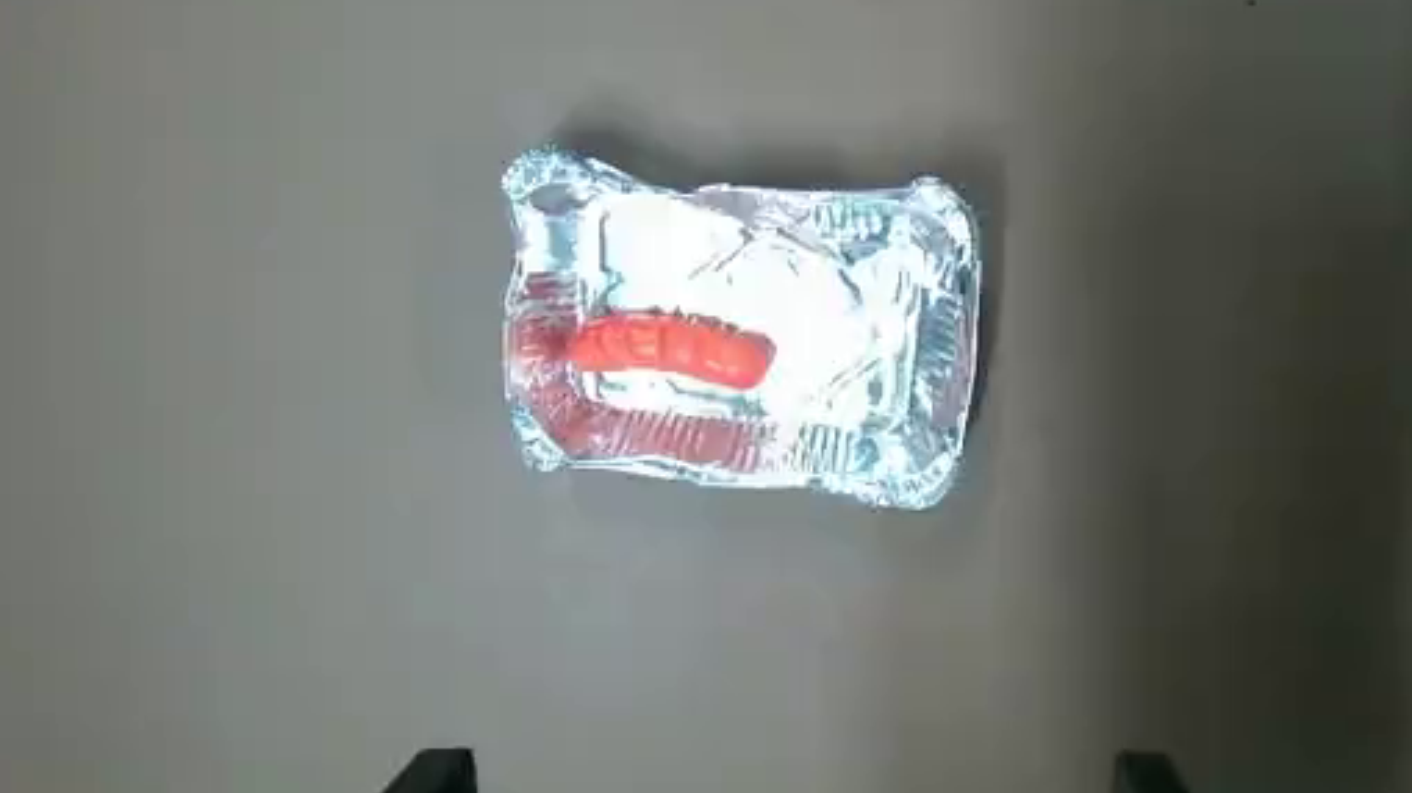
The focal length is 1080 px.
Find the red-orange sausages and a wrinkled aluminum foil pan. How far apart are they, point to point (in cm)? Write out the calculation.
Red-orange sausages: pixel (672, 350), depth ≈ 54.2 cm
Wrinkled aluminum foil pan: pixel (897, 364), depth ≈ 54.1 cm
Offset in the image plane ≈ 11.3 cm
Depth offset = 54.2 - 54.1 = 0.1 cm
Straight-line distance = √(offset in the image plane² + depth offset²) = √(11.3² + 0.1²) = 11.3 cm
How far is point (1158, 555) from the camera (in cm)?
58.1
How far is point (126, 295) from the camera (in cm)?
55.9
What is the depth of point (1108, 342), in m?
0.556
